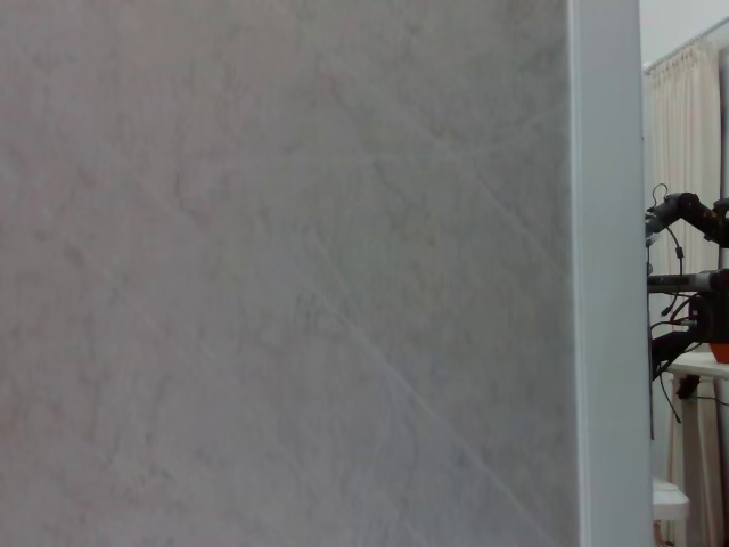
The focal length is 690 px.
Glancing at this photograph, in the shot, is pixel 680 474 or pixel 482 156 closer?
pixel 482 156

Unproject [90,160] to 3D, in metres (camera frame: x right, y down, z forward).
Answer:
(-0.208, -0.085, 0.513)

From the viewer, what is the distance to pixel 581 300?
0.55m

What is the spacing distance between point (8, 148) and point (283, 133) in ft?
0.65

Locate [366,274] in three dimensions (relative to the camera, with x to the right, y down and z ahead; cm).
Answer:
(-0.5, -0.1, 53.3)

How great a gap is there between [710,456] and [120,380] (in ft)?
6.93

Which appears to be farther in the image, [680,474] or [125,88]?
[680,474]

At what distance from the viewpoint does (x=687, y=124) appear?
2.39 meters

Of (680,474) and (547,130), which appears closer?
(547,130)

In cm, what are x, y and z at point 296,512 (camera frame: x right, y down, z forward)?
(-5.7, 17.9, 52.3)

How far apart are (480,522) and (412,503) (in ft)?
0.18

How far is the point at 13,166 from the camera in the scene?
0.51 metres

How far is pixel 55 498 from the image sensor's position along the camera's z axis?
50.3cm

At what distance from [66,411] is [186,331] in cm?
10.1

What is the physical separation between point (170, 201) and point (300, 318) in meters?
0.13

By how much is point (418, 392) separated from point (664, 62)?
248.8 cm

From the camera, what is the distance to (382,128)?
538 mm

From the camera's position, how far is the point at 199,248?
1.703 ft

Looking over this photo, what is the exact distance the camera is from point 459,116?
54.6 cm

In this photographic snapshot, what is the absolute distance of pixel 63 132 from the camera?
51.2 cm

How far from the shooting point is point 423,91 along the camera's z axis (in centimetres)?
54.3
